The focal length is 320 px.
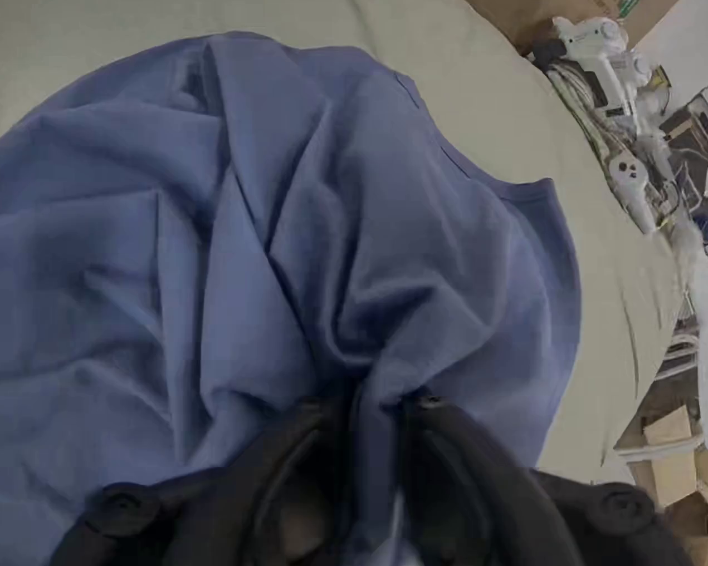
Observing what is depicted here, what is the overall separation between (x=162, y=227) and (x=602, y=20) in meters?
0.694

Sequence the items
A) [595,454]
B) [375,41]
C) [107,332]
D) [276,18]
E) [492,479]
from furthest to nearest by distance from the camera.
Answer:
[375,41]
[276,18]
[595,454]
[107,332]
[492,479]

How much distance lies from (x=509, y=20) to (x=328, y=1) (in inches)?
17.68

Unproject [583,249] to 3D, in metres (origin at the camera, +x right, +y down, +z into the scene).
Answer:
(0.225, -0.029, 0.256)

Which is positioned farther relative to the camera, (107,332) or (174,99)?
(174,99)

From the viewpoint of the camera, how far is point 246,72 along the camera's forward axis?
5.85 inches

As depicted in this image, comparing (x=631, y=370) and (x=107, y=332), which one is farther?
(x=631, y=370)

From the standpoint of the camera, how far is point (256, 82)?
15.0 centimetres

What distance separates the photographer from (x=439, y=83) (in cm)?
26.8

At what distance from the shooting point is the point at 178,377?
11.8 cm

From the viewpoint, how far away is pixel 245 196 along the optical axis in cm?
13.6

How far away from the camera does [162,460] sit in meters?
0.111

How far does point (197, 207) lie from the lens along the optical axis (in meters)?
0.136

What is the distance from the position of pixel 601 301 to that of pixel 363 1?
451mm

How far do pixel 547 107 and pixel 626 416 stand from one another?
1.396ft

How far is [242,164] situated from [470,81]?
301mm

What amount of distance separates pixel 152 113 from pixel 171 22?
167mm

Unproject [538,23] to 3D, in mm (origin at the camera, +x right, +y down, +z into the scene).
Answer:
(371, -519, 415)

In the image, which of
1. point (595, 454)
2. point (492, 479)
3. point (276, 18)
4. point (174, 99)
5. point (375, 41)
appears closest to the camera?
point (492, 479)

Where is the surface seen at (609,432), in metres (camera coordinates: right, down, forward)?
(0.215, 0.135, 0.195)

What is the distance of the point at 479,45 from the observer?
0.367 meters

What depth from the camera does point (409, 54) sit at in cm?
27.3
